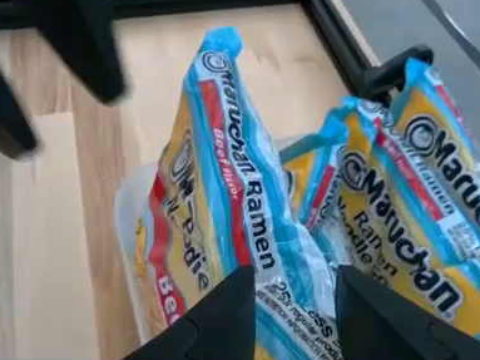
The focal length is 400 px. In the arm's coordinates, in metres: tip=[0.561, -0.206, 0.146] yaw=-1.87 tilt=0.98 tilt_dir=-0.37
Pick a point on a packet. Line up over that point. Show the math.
Packet: pixel (218, 225)
Spot straight below the gripper: (288, 297)
Offset right in the picture ≈ -0.021 m
Offset up in the picture ≈ 0.022 m
Picture right, in the arm's axes = (cos(yaw), sin(yaw)) = (cos(-1.87), sin(-1.87)) = (-0.295, -0.956)
Picture up, in the arm's axes = (-sin(yaw), cos(yaw)) = (0.956, -0.295)
Move = offset right × picture right + offset up × picture up = -0.021 × (-0.295, -0.956) + 0.022 × (0.956, -0.295) = (0.027, 0.014) m
Goal = tip + move = (0.561, -0.206) + (0.027, 0.014) = (0.588, -0.192) m
Length of the move = √(0.027² + 0.014²) = 0.030 m
Lined up already (within 0.02 m)? 0.030 ≥ 0.02, so no
